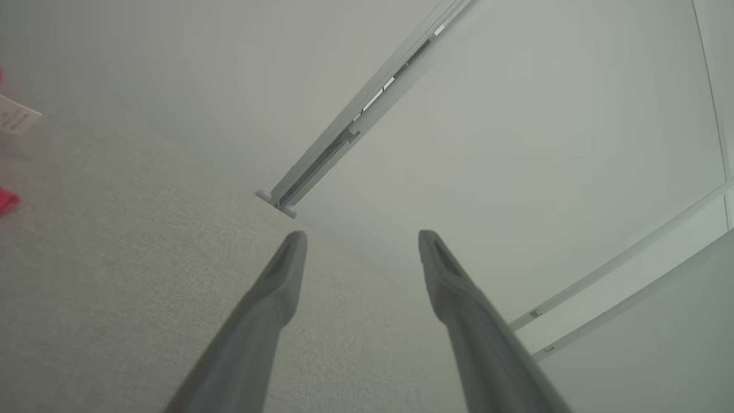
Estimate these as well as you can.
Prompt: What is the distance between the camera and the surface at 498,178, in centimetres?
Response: 77.1 centimetres

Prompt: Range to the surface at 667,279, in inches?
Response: 36.7 inches

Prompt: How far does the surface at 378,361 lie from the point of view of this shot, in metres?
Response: 0.336 metres

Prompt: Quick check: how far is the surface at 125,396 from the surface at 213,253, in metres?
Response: 0.134 metres

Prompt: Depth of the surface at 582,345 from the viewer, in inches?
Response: 38.6 inches

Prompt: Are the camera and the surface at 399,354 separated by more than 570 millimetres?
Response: no

